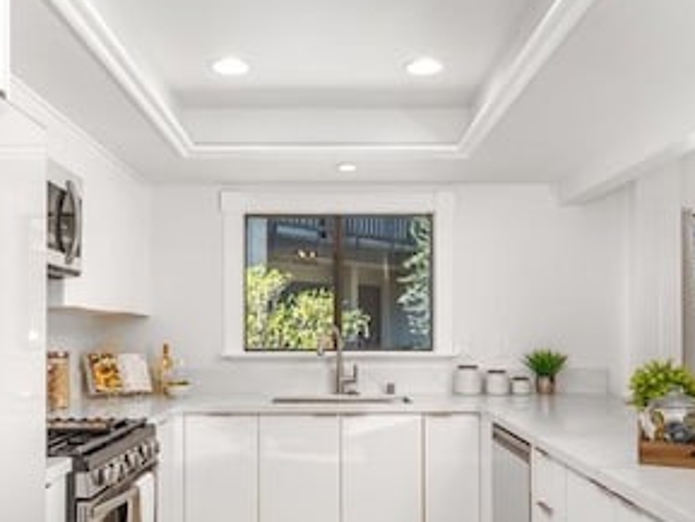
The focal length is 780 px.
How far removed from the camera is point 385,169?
162 inches

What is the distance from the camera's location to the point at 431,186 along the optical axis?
4566mm

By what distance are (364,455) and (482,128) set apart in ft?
5.50

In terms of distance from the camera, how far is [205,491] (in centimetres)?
380

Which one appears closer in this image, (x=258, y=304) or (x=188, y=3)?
(x=188, y=3)

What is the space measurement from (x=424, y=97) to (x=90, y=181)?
1.60 meters

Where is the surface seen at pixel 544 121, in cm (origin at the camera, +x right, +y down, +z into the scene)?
(81, -56, 324)

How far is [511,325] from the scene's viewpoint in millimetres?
4504

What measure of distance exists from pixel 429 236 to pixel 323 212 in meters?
0.64

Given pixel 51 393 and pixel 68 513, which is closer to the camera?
pixel 68 513

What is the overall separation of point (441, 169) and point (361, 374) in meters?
1.25

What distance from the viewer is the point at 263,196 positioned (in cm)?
458

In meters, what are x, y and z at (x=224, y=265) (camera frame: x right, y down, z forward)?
(-0.72, 0.04, 4.56)

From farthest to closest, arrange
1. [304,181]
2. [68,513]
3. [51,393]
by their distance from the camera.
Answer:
[304,181], [51,393], [68,513]

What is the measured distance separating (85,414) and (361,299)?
172 centimetres

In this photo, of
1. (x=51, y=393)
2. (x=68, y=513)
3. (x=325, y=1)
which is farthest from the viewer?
(x=51, y=393)

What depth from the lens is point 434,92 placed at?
3712 millimetres

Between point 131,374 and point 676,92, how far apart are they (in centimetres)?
301

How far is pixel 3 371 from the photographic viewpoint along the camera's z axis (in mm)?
1433

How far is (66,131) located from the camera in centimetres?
320

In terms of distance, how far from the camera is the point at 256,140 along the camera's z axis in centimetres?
391

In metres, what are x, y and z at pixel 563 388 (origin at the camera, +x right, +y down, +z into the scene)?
(1.26, 0.75, 4.44)

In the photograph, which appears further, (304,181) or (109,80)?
(304,181)
